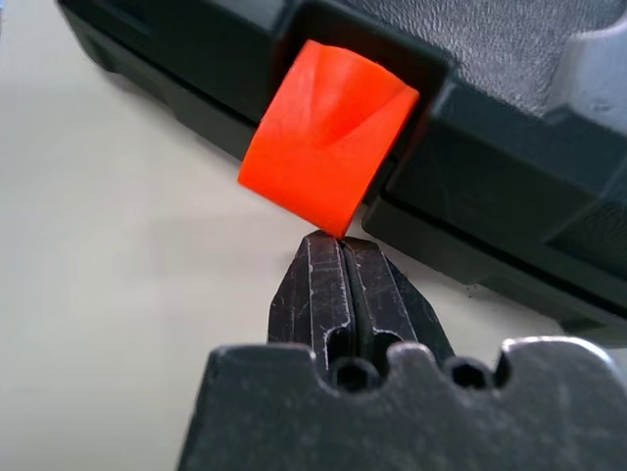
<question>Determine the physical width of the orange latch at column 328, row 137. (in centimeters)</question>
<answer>2.7cm.</answer>
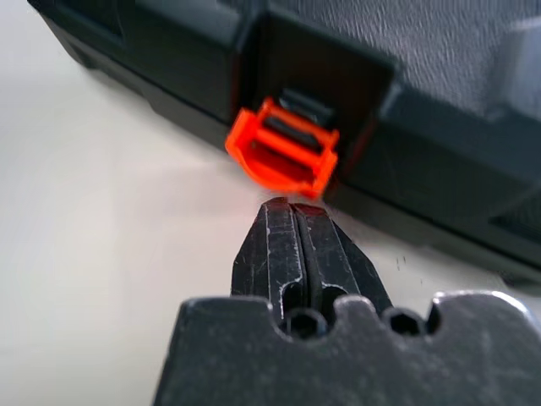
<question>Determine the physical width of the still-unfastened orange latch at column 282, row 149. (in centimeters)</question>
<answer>2.9cm.</answer>
